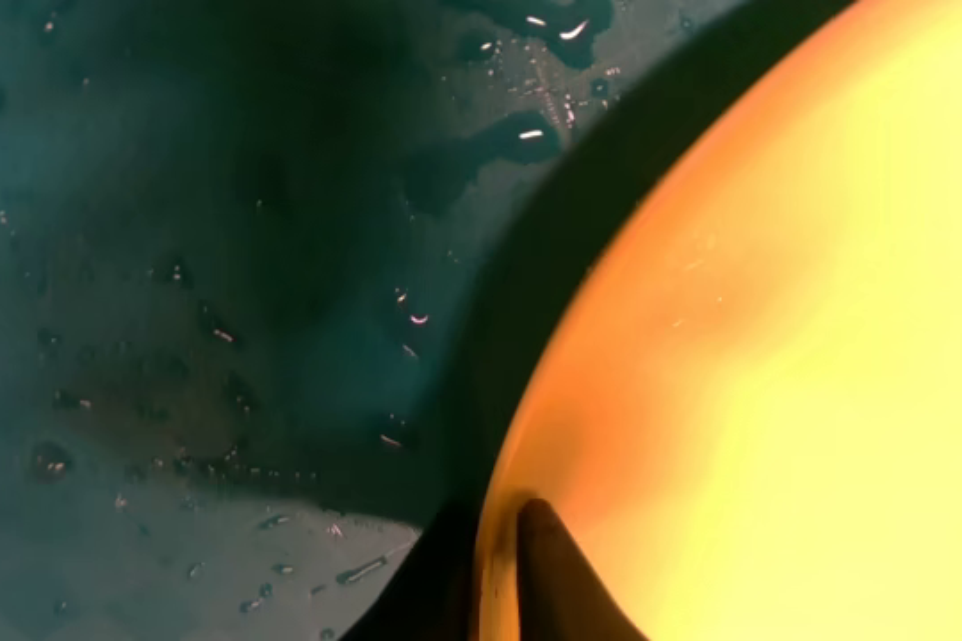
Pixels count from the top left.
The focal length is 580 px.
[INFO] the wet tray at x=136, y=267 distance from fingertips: 0.065 meters
